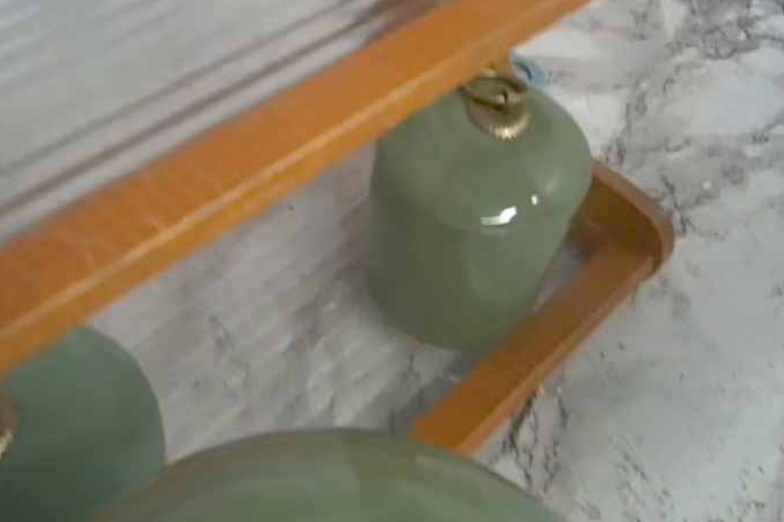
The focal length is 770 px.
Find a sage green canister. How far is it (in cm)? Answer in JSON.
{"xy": [483, 170], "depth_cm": 26.0}
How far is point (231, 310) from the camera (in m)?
0.333
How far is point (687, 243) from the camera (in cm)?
38.7
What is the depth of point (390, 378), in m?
0.321
